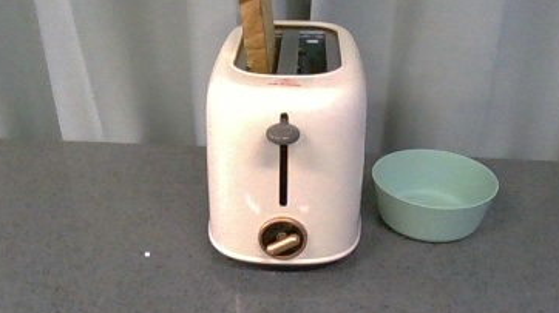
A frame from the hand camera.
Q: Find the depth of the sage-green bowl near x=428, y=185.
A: 65.2 centimeters
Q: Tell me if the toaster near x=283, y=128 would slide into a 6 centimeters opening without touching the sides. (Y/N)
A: N
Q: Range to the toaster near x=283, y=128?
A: 43.7 centimeters
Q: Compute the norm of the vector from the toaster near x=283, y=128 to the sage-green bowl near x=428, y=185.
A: 26.5 centimeters
